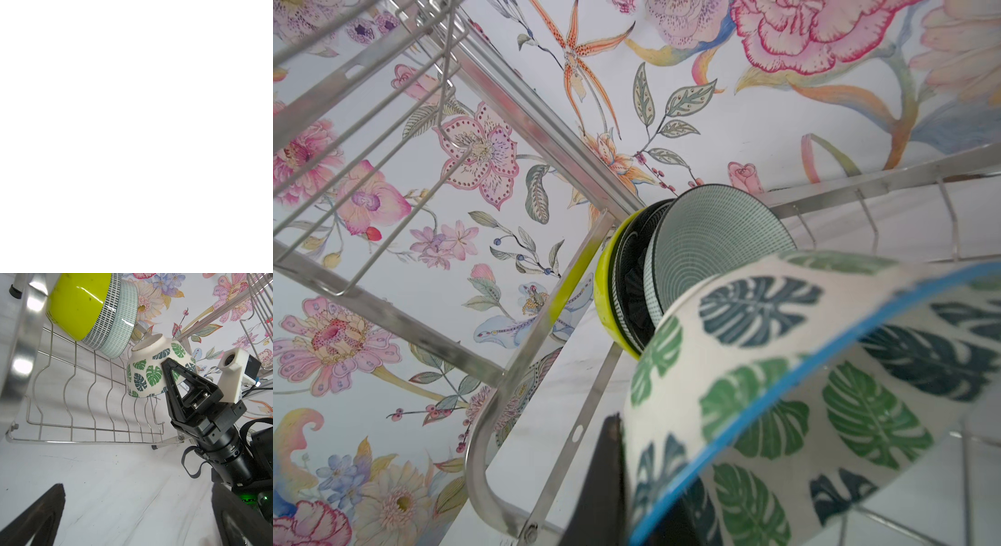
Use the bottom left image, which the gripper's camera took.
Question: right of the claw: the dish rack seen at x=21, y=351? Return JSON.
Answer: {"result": false}

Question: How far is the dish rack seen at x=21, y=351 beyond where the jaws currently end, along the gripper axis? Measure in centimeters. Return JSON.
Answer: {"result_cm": 2.8}

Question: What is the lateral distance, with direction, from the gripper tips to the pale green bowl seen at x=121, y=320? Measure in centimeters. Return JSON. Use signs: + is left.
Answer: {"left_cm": 2.1}

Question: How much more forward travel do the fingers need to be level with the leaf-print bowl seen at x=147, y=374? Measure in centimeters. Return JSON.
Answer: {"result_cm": 15.2}

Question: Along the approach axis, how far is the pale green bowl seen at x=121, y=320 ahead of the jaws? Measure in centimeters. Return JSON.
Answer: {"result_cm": 17.4}

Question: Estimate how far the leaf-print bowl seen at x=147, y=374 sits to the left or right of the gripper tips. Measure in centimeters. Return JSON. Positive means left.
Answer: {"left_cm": -1.5}

